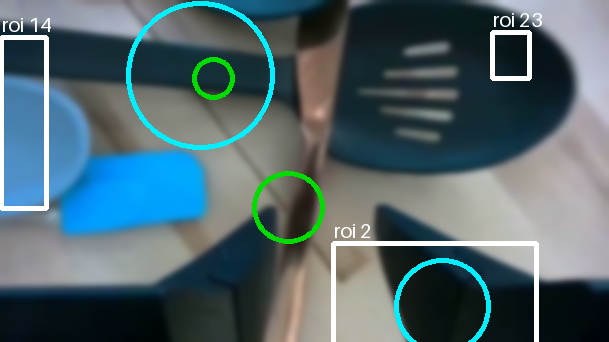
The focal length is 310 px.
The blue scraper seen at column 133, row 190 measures 3.0 cm across.
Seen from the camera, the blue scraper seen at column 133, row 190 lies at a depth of 13.2 cm.
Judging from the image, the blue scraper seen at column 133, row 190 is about 5.8 cm long.
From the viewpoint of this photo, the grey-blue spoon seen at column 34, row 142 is 12.0 cm away.
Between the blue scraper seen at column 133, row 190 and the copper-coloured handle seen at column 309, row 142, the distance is 7.8 cm.
